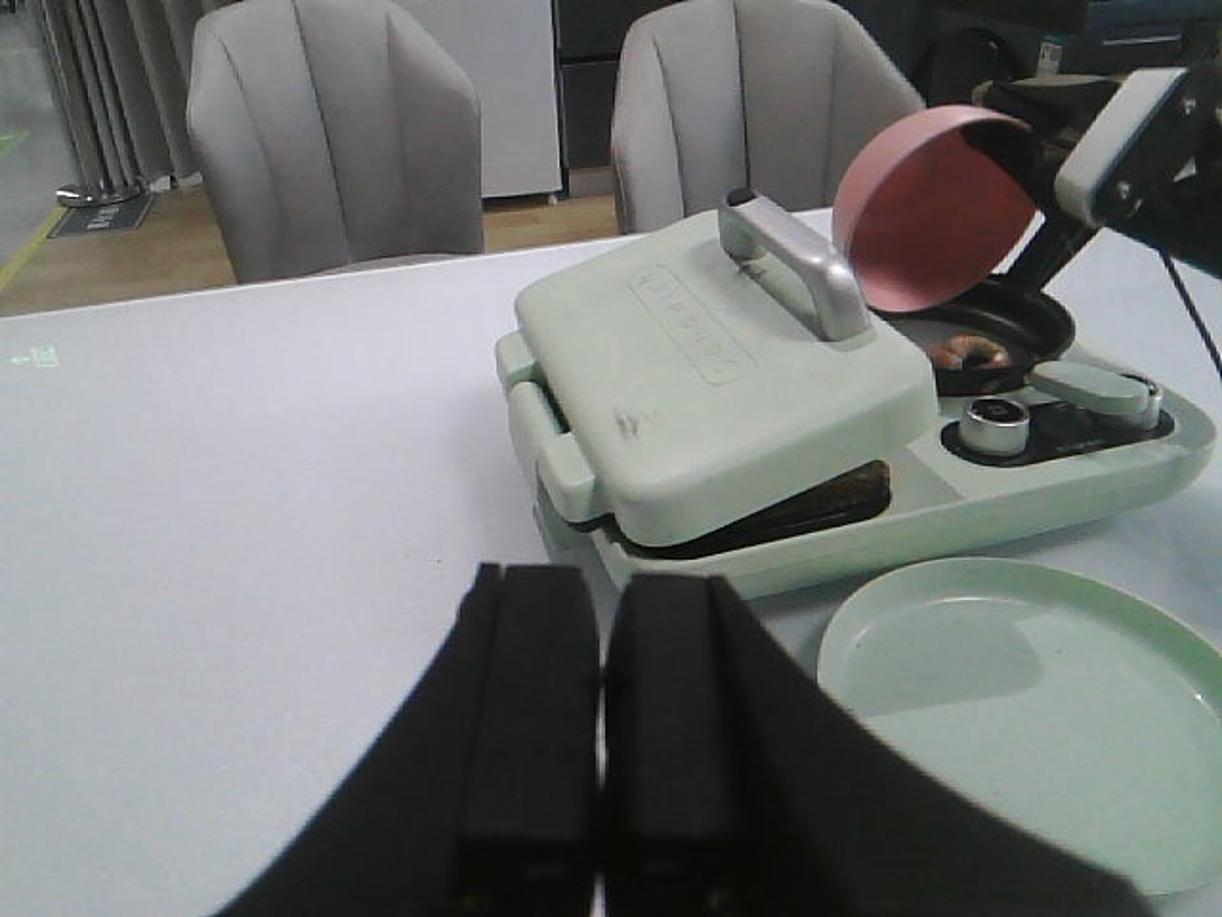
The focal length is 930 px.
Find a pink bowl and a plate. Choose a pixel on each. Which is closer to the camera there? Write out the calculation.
Pink bowl: at (927, 211), depth ≈ 54.1 cm
Plate: at (1045, 692), depth ≈ 42.6 cm
Depths: 42.6 < 54.1
Closer to the camera: plate
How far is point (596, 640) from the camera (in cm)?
9.8
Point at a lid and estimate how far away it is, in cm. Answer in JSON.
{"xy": [694, 381], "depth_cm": 46.7}
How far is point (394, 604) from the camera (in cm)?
50.3
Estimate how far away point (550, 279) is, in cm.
60.1
